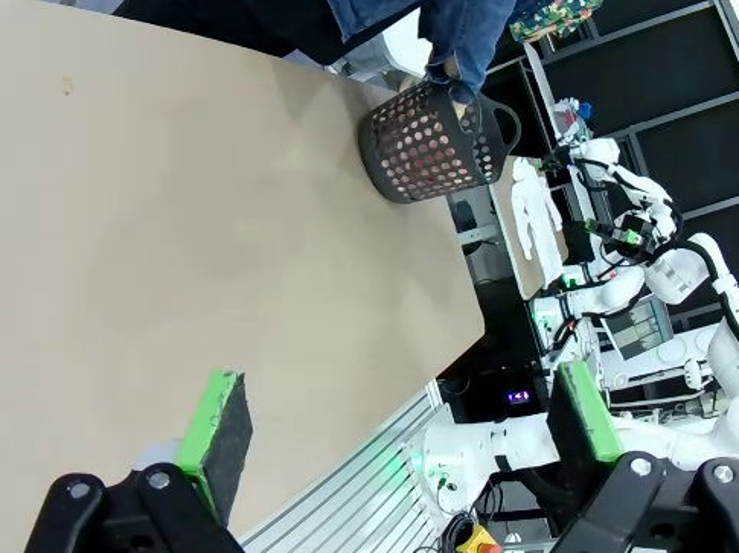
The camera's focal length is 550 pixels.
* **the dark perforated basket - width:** 200 millimeters
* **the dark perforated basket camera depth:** 961 millimeters
